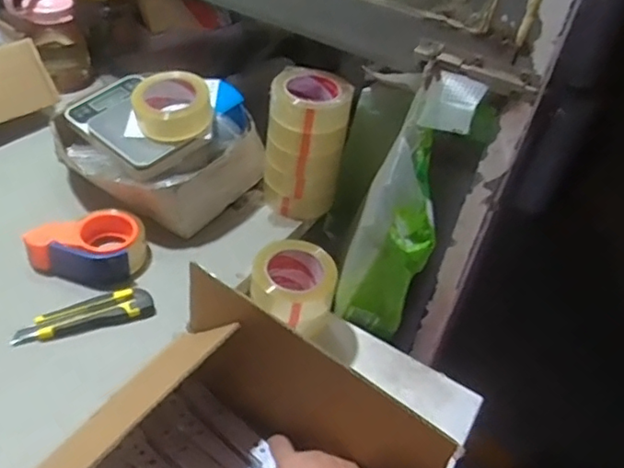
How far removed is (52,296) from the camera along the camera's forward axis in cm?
73.5

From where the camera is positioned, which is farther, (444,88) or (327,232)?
(327,232)

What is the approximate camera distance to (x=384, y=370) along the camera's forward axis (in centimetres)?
83.7

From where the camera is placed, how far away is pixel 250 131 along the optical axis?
897 mm

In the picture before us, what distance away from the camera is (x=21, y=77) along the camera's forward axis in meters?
0.949

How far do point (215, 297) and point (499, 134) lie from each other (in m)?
0.417

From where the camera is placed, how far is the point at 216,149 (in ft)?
2.825

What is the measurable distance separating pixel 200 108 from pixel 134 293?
290 millimetres

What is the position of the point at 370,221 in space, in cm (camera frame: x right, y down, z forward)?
(7.9, -1.8, 79.9)

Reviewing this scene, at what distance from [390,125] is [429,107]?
0.317 ft

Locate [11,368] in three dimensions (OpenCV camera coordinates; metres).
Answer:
(-0.347, 0.155, 0.661)

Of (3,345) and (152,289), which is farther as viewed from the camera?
(152,289)

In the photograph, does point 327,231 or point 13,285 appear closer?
point 13,285

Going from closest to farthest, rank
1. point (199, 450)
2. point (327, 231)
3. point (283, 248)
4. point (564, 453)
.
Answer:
point (199, 450) < point (283, 248) < point (327, 231) < point (564, 453)

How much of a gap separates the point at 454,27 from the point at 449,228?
0.973ft

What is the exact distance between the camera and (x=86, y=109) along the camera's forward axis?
2.888ft

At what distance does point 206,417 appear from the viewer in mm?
670

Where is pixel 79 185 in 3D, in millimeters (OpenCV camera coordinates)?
(-367, -77, 894)

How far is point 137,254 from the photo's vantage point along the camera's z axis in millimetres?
778

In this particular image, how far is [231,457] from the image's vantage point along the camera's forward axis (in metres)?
0.633

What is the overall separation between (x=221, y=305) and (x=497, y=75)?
42.1 cm

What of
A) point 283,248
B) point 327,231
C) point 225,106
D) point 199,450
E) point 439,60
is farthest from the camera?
point 327,231

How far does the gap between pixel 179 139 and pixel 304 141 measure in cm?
18.2
